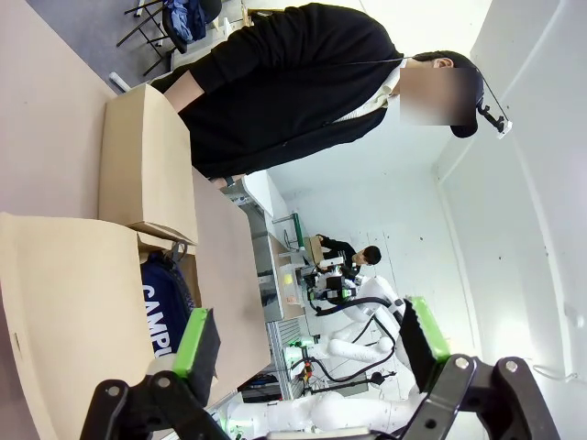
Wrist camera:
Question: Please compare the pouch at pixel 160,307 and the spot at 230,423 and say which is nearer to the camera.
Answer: the pouch at pixel 160,307

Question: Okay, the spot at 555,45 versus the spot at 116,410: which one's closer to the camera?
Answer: the spot at 116,410

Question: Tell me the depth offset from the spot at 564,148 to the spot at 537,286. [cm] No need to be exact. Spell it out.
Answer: forty-three centimetres

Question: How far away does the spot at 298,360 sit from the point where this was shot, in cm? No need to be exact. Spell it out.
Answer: two hundred one centimetres

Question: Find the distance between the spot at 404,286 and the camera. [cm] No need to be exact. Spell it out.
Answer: three hundred forty-six centimetres

